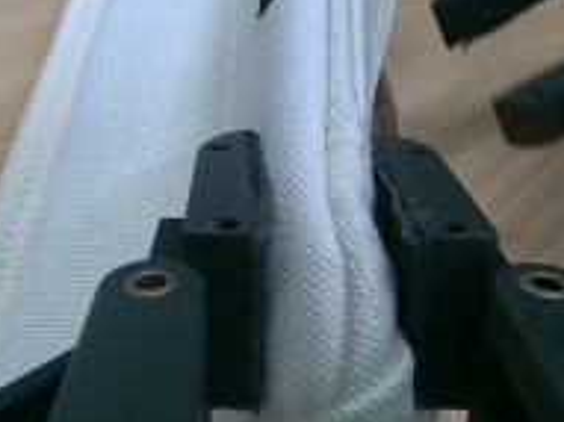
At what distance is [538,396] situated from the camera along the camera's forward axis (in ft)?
0.204

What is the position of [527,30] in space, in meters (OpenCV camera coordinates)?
(0.124, -0.091, 0.323)

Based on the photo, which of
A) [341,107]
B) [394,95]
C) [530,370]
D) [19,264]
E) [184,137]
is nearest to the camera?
[530,370]

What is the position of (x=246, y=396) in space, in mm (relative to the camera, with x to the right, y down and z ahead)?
(-5, 25, 87)

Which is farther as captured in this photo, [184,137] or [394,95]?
[394,95]

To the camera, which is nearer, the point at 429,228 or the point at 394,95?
the point at 429,228

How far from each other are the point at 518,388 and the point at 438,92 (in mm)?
217

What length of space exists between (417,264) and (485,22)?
0.162 m

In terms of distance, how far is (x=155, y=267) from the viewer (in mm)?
78

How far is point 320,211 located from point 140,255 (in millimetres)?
92

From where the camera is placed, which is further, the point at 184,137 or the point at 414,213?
the point at 184,137

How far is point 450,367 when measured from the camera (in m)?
0.085

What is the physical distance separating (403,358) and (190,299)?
3.1 centimetres

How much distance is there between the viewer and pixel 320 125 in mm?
106

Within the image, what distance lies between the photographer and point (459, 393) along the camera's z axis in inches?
3.38

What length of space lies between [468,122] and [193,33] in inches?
4.57

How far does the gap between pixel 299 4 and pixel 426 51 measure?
16.7 centimetres

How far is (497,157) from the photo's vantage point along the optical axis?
0.836 feet

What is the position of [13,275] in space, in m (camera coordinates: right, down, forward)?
(-0.068, 0.017, 0.162)

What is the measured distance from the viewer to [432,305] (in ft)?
0.271

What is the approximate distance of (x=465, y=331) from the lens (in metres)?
0.084

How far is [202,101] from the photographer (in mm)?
212

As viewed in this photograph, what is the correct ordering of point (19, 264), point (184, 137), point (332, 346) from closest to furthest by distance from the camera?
point (332, 346) < point (19, 264) < point (184, 137)
